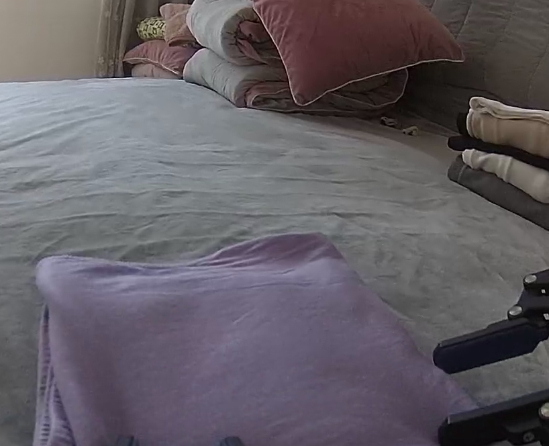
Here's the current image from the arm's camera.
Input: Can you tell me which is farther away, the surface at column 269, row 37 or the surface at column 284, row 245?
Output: The surface at column 269, row 37
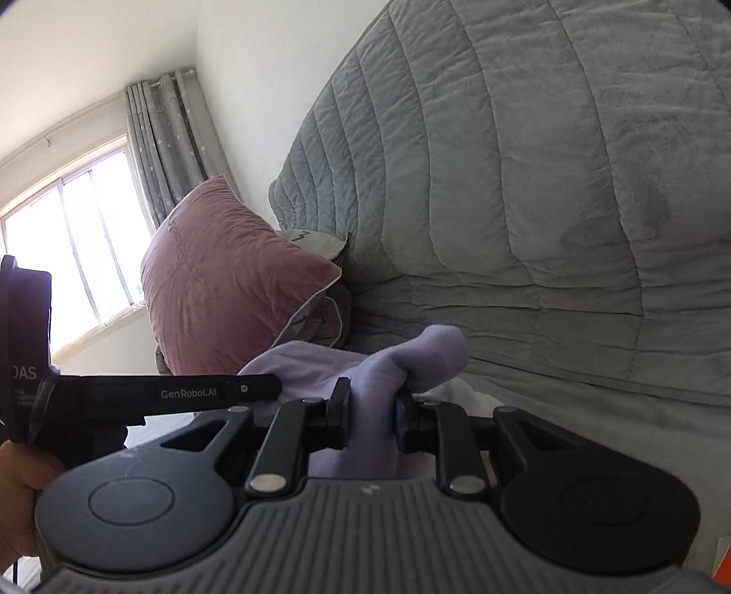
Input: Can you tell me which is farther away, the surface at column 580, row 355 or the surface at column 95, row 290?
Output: The surface at column 95, row 290
